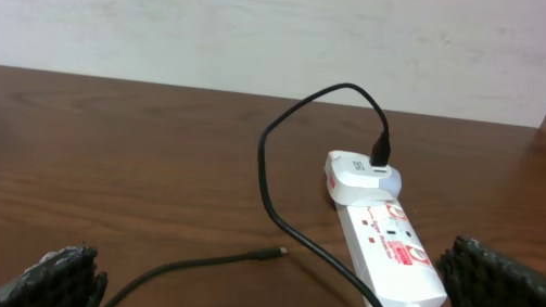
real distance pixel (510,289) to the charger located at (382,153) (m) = 0.29
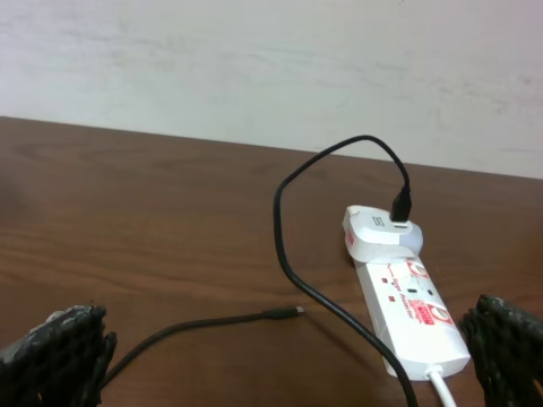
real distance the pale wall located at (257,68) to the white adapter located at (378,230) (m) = 0.32
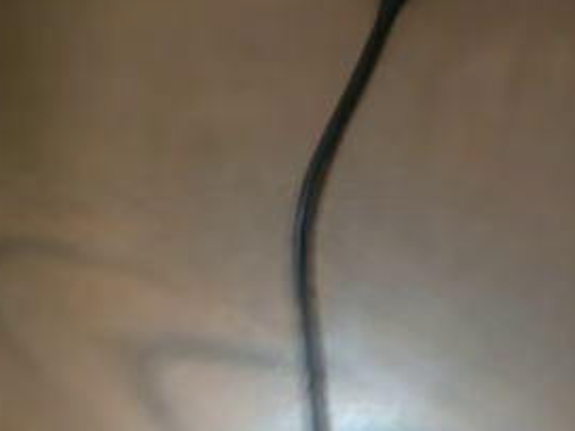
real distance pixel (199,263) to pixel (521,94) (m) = 0.14
